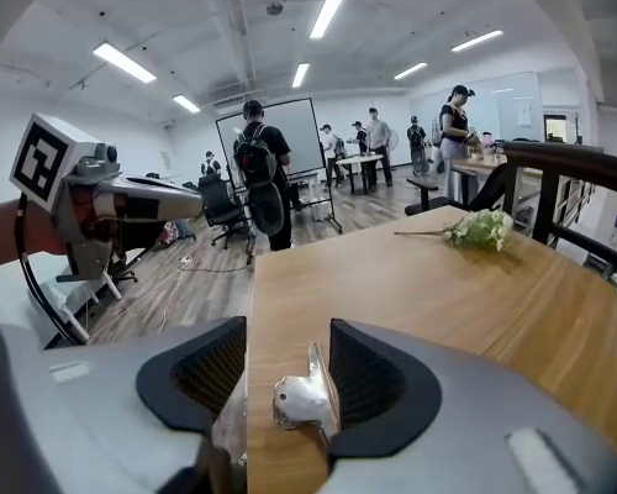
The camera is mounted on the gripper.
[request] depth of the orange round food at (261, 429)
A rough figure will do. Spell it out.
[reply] No orange round food in view
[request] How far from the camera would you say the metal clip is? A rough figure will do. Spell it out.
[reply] Twenty centimetres
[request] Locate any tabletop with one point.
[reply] (447, 304)
